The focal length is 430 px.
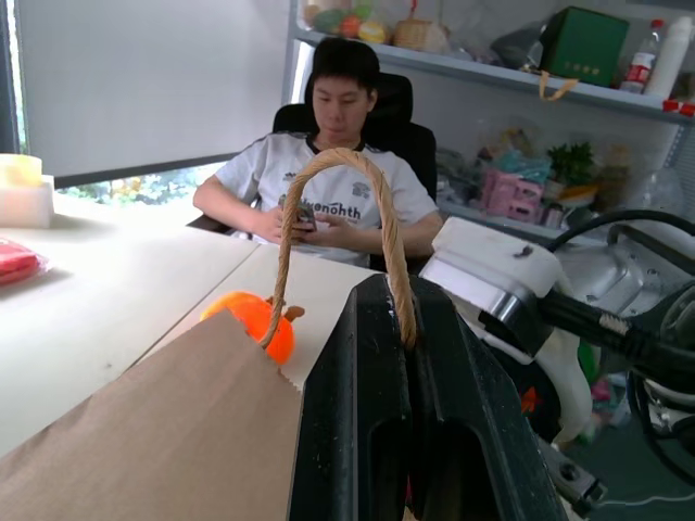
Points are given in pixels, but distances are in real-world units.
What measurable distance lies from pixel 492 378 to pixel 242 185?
1.08 meters

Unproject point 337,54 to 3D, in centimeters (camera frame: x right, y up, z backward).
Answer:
(-2.6, 46.4, -94.9)

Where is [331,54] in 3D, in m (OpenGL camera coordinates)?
(-0.039, 0.465, -0.950)

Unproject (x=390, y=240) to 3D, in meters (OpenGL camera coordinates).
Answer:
(0.007, 0.004, -0.077)

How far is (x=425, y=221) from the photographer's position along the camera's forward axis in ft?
3.42

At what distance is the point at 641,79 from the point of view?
4.062ft

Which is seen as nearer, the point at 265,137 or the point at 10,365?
the point at 10,365

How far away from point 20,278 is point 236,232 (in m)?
0.58

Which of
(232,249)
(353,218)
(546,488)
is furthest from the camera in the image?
(353,218)

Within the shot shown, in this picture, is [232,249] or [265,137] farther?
[265,137]

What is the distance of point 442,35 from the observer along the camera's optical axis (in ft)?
4.31

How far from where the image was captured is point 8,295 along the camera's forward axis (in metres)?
0.46

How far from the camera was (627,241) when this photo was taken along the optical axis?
239 millimetres

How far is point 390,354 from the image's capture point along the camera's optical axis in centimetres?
6.5

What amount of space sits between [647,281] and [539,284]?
13.7 centimetres

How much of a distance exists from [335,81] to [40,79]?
61.0 centimetres

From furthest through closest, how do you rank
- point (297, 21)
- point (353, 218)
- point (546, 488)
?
point (297, 21) → point (353, 218) → point (546, 488)

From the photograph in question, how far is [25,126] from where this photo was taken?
85.6 centimetres

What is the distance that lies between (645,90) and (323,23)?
997 millimetres

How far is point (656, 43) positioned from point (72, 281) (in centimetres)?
157.1

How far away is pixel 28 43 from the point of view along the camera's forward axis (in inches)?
32.95

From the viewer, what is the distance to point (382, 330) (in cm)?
6.9

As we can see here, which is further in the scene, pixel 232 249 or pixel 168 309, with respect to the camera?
pixel 232 249
